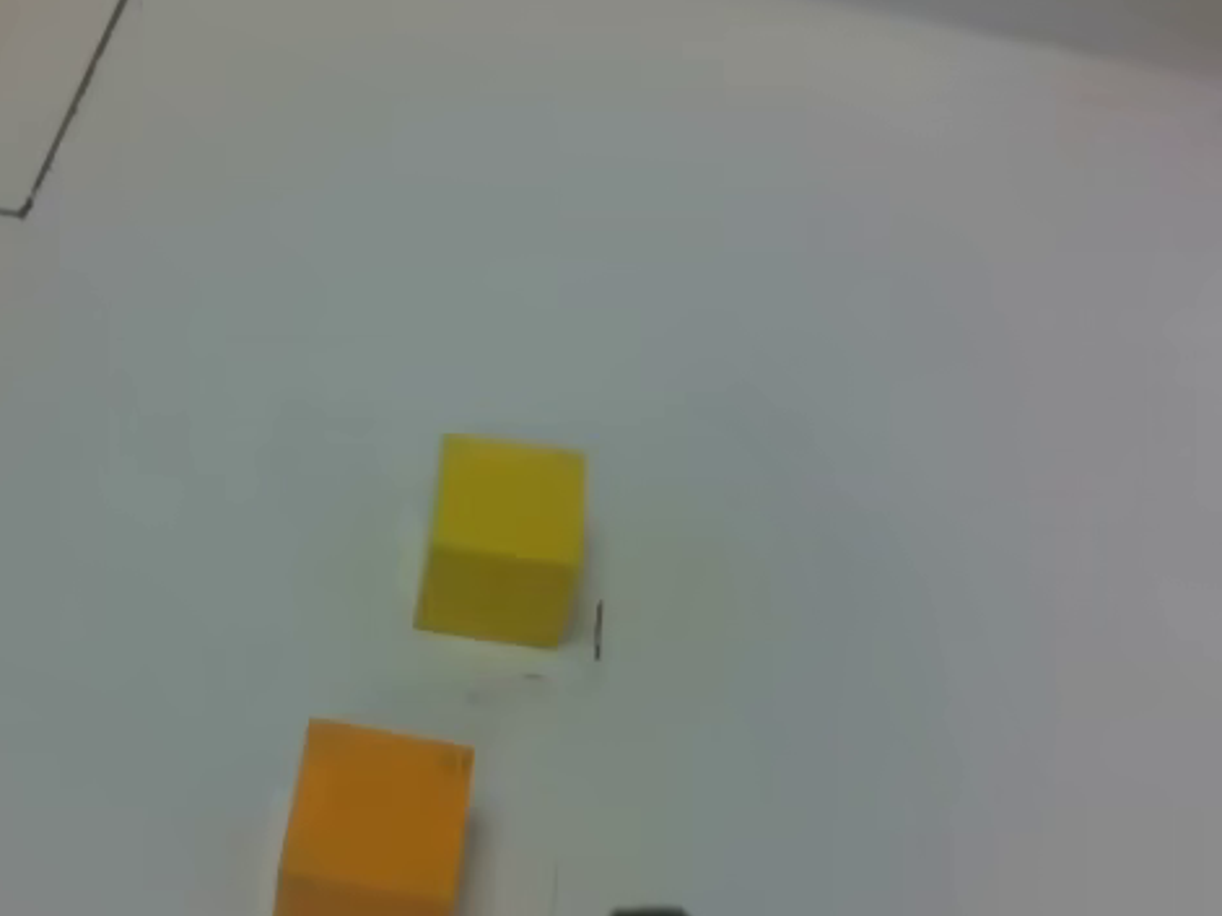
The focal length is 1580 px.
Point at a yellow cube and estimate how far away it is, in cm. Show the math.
Position in the image: (502, 538)
Edges: (492, 639), (521, 444)
Size in pixels = √((521 − 492)² + (639 − 444)²) = 197 px
True size ≈ 5.4 cm
Depth = focal length × true size ÷ size in pixels = 1580 × 5.4 ÷ 197 = 43.3 cm
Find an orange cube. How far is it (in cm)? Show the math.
Position in the image: (380, 842)
Edges: (285, 828), (464, 860)
Size in pixels = √((464 − 285)² + (860 − 828)²) = 182 px
True size ≈ 4.1 cm
Depth = focal length × true size ÷ size in pixels = 1580 × 4.1 ÷ 182 = 35.6 cm
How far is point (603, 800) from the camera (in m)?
0.411
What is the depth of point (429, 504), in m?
0.468
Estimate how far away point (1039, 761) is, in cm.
43.8
